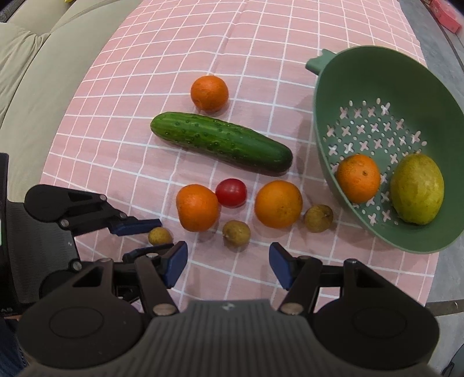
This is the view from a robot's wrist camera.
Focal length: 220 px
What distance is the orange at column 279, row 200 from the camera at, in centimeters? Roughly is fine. 18 cm
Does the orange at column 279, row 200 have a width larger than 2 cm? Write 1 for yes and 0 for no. 1
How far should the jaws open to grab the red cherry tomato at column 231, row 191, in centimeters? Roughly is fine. 3 cm
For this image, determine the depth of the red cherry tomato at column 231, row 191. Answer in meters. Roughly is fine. 0.20 m
